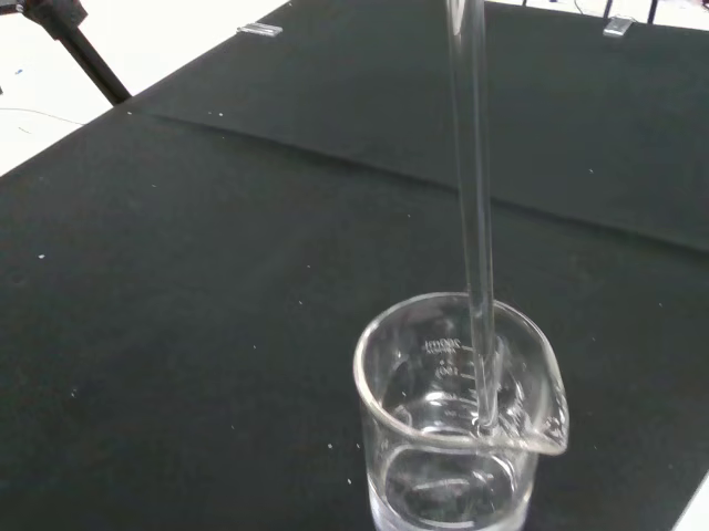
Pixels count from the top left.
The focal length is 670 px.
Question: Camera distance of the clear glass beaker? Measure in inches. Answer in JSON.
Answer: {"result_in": 9.6}

